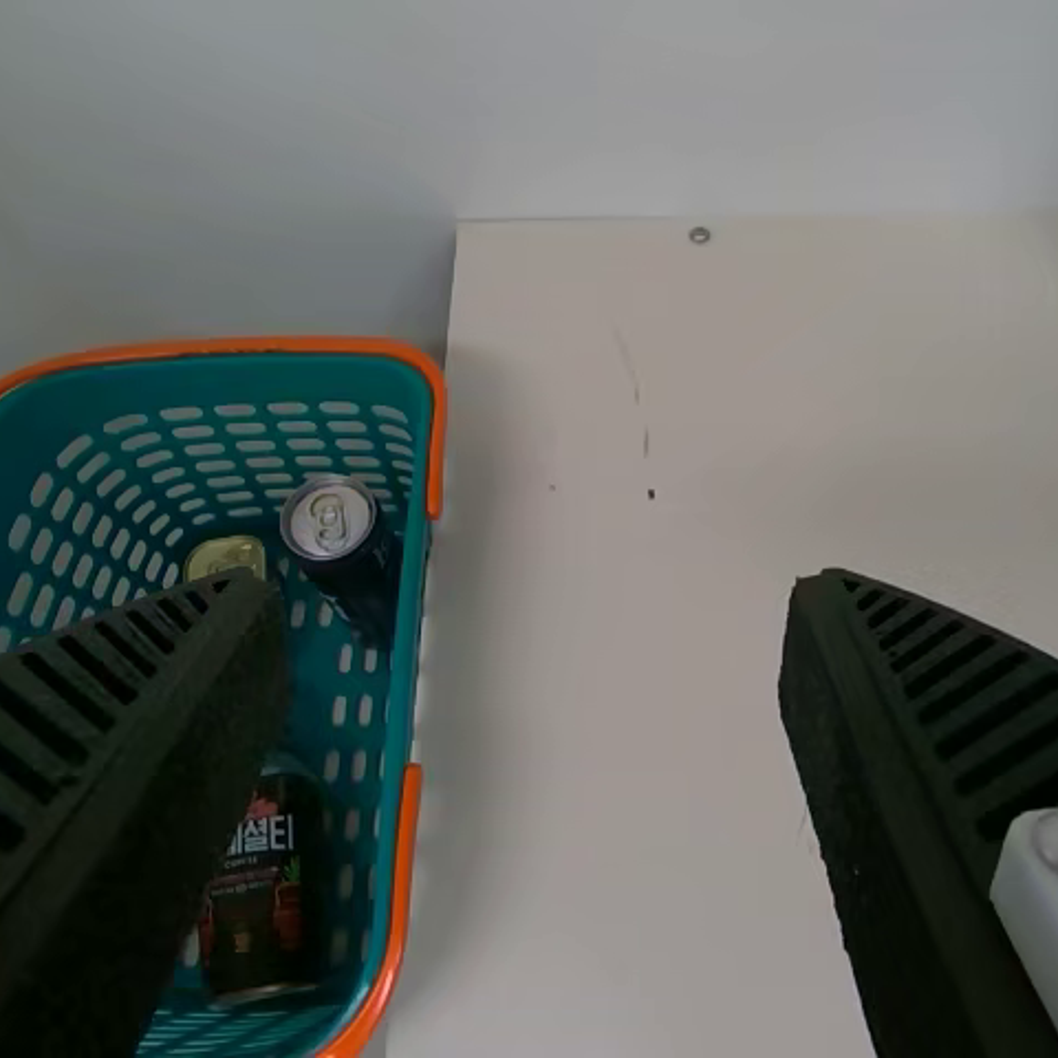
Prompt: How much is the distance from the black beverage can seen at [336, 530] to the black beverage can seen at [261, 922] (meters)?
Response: The distance is about 0.219 m.

